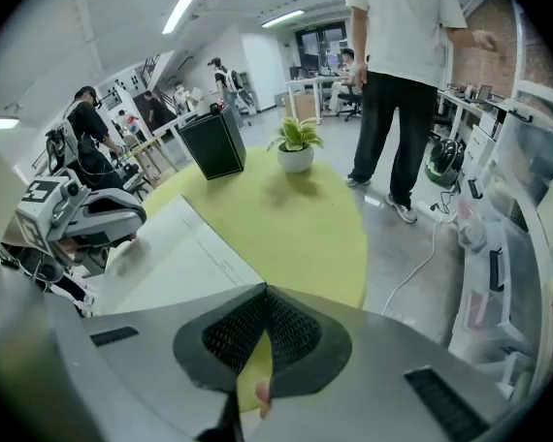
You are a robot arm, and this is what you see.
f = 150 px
pixel <325, 154> depth estimate: 154.1 centimetres
distance between the notebook near <183, 253> and pixel <249, 174>: 18.2 centimetres
farthest of the notebook near <183, 253> and pixel <248, 138>: pixel <248, 138>
farther object (pixel <378, 299> | pixel <223, 121>): pixel <378, 299>
